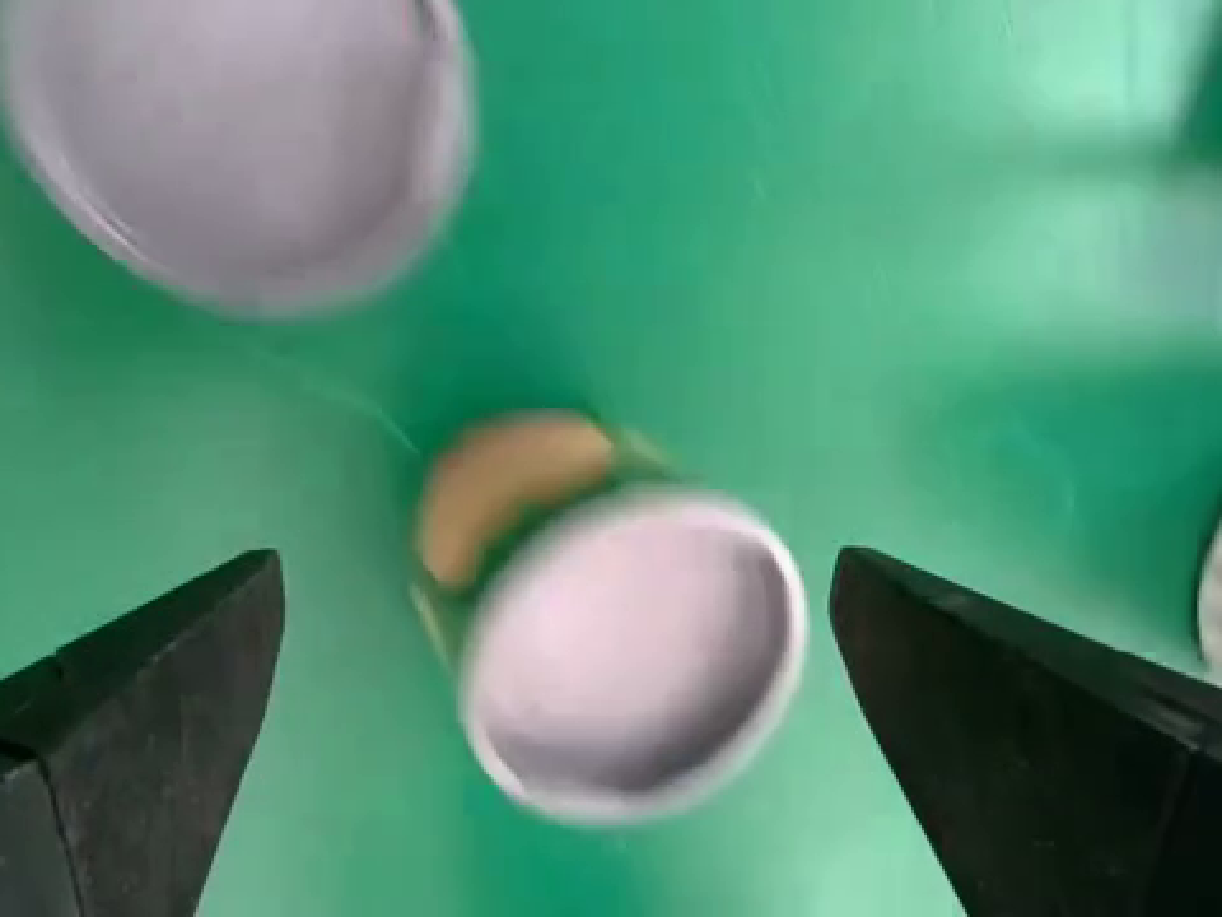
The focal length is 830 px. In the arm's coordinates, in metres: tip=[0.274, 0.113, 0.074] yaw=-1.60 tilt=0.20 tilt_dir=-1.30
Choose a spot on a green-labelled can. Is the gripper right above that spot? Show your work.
Green-labelled can: pixel (619, 648)
Where the gripper would land: (484, 446)
Offset right in the picture ≈ 0.019 m
Offset up in the picture ≈ -0.029 m
Picture right, in the arm's axes = (cos(yaw), sin(yaw)) = (cos(-1.60), sin(-1.60)) = (-0.029, -1.000)
Picture up, in the arm's axes = (-sin(yaw), cos(yaw)) = (1.000, -0.029)
Move = offset right × picture right + offset up × picture up = 0.019 × (-0.029, -1.000) + (-0.029) × (1.000, -0.029) = (-0.030, -0.018) m
Goal = tip + move = (0.274, 0.113) + (-0.030, -0.018) = (0.244, 0.095) m
Length of the move = √((-0.030)² + (-0.018)²) = 0.035 m
Lined up (within 0.02 m)? 0.035 ≥ 0.02, so no
